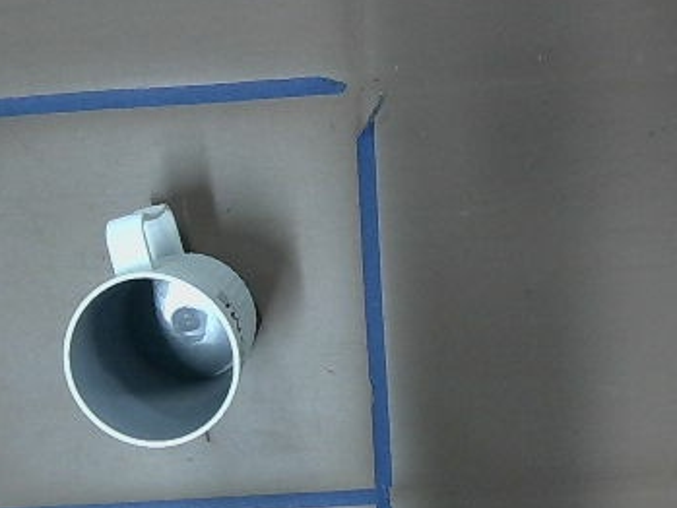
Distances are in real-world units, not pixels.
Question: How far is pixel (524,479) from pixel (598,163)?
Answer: 19 centimetres

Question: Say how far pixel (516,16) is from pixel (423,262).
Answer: 14 centimetres

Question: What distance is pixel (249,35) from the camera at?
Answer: 48 centimetres

